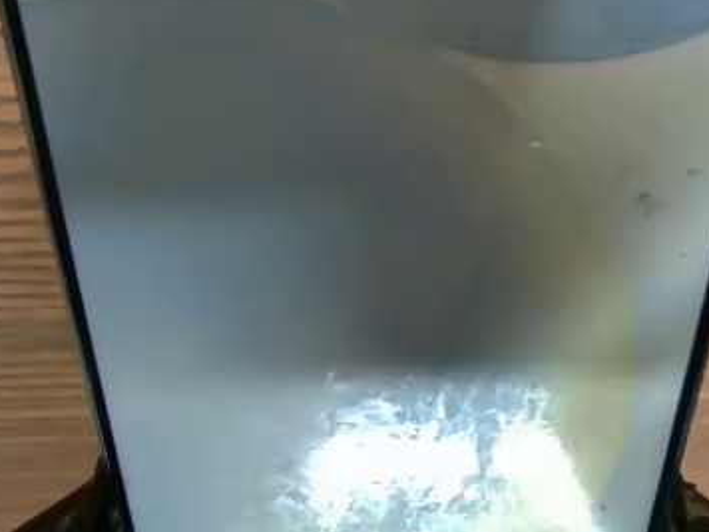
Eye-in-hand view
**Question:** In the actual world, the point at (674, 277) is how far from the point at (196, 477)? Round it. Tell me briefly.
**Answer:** Approximately 6 centimetres.

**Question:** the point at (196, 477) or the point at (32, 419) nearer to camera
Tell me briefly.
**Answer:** The point at (196, 477) sits closer.

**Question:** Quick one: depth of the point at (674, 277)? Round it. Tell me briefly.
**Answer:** Roughly 7 centimetres from the viewpoint.

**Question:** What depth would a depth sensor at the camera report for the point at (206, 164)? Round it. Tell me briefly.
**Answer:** About 7 centimetres.

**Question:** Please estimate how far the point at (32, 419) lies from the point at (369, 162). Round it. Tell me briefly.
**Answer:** The distance is about 16 centimetres.

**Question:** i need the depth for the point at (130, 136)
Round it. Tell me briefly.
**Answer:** 7 centimetres from the camera.

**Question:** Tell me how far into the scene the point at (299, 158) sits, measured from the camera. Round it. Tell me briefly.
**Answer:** About 7 centimetres.

